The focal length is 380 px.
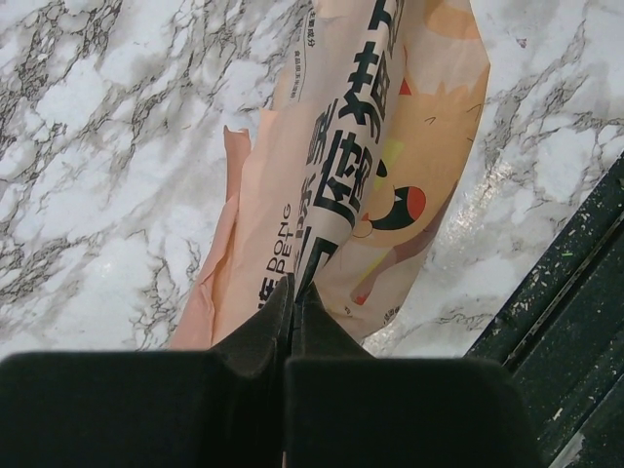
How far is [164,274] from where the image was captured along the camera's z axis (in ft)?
0.959

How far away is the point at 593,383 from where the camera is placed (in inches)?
11.03

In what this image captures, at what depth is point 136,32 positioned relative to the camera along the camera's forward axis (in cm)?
29.4

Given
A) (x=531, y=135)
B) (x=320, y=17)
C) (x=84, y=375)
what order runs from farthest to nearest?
(x=531, y=135) > (x=320, y=17) > (x=84, y=375)

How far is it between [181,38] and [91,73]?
0.251 ft

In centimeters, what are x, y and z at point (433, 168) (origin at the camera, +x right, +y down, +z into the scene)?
(5.9, -3.5, 19.1)

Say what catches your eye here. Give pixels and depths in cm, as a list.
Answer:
- orange-tan printed plastic bag (370, 146): 12.8 cm

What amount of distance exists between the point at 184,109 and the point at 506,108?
9.59 inches

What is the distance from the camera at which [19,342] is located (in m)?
0.296

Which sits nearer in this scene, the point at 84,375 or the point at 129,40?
the point at 84,375

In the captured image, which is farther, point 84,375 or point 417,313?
point 417,313

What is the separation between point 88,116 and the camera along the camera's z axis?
0.295 m

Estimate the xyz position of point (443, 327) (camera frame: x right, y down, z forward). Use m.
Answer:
(0.096, 0.066, 0.285)

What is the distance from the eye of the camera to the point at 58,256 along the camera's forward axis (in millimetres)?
295

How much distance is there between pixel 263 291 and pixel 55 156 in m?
0.237

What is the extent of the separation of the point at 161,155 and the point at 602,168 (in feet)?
1.088

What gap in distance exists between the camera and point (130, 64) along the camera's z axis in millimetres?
294

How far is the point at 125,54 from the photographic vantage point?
294mm
